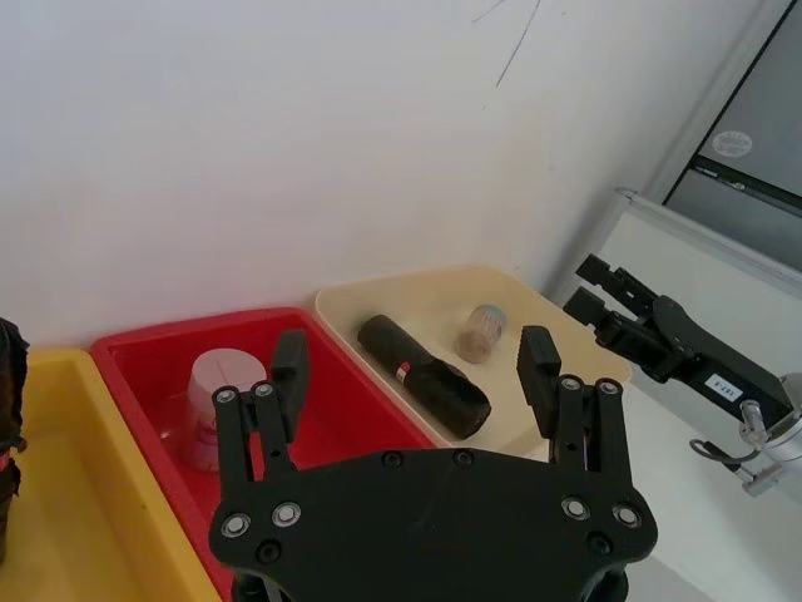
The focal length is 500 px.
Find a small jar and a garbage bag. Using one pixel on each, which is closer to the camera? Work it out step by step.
Small jar: at (483, 330), depth ≈ 65.3 cm
Garbage bag: at (432, 381), depth ≈ 53.8 cm
Compare the depths: 53.8 < 65.3
Answer: garbage bag
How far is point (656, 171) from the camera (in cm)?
92.3
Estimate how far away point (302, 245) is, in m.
0.448
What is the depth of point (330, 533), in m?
0.100
